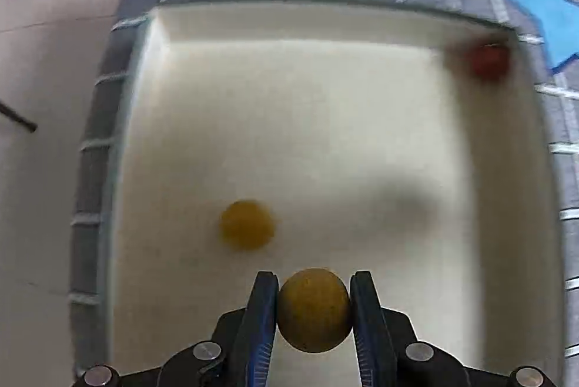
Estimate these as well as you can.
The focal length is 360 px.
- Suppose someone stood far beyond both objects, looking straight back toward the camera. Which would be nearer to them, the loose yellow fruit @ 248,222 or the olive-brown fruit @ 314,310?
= the loose yellow fruit
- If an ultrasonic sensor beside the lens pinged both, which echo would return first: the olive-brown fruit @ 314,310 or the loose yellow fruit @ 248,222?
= the olive-brown fruit
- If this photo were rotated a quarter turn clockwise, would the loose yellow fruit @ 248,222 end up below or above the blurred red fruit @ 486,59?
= above
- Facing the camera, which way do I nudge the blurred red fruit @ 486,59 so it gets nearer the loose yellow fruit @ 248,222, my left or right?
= right
